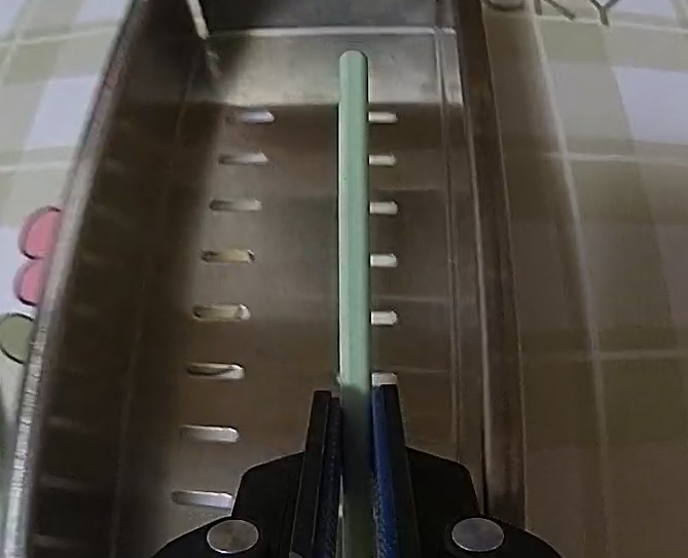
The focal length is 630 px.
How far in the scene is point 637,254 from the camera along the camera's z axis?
16.2cm

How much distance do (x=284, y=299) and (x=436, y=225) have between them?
4.5cm

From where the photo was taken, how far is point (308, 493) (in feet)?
0.27

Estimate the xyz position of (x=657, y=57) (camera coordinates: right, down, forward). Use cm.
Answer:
(11.0, -7.7, 19.4)

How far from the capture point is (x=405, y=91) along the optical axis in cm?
19.0

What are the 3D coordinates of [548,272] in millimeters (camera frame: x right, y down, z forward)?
(54, -1, 162)

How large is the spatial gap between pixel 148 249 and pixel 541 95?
12.7 centimetres

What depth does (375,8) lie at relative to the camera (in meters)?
0.20

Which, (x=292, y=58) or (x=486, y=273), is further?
(x=292, y=58)

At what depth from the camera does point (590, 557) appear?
130 millimetres

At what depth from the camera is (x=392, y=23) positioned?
0.654ft

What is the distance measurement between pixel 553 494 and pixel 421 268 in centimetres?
6.6

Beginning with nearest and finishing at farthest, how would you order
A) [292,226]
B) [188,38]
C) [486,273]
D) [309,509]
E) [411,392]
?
[309,509] → [486,273] → [411,392] → [292,226] → [188,38]

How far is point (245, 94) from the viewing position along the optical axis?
0.19 meters

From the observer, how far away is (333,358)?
155mm

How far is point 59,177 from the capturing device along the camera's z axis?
0.608ft

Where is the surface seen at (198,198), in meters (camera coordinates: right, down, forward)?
(-0.041, -0.023, 0.177)

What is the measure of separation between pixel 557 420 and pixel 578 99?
0.336 ft

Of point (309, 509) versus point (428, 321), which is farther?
point (428, 321)

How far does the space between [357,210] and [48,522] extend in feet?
0.29

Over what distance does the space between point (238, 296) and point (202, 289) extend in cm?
1.0

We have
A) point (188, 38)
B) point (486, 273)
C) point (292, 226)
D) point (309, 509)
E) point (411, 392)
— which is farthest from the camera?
point (188, 38)
